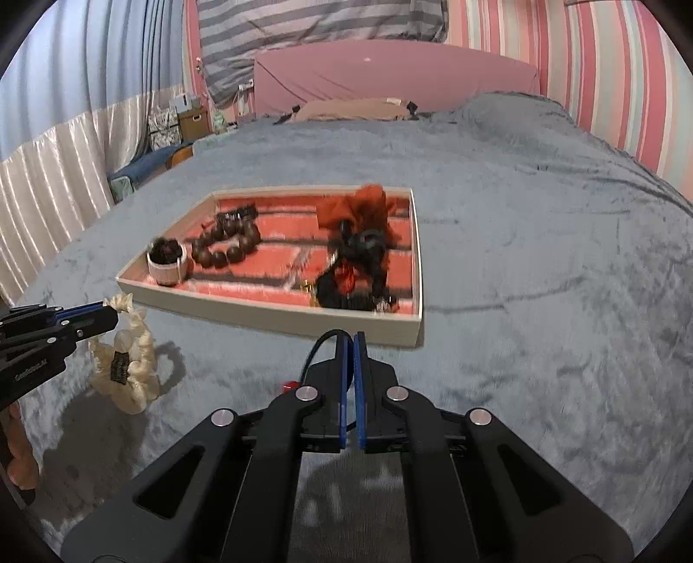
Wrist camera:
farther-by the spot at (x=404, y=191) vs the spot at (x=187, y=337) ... 15 cm
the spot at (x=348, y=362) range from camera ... 10 cm
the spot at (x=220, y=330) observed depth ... 21 cm
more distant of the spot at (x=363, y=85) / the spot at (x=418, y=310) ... the spot at (x=363, y=85)
